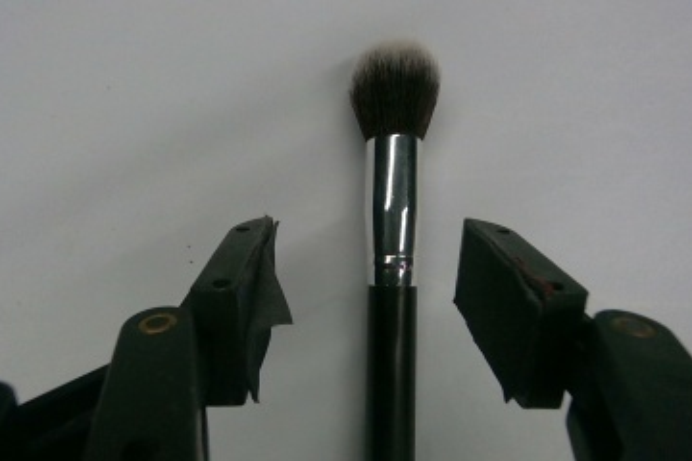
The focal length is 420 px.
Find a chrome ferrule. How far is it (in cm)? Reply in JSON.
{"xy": [393, 150], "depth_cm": 14.1}
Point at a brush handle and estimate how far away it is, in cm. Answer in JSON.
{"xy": [393, 300], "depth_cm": 13.8}
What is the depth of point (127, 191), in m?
0.16
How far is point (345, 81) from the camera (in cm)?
16.5
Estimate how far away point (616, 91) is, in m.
0.16
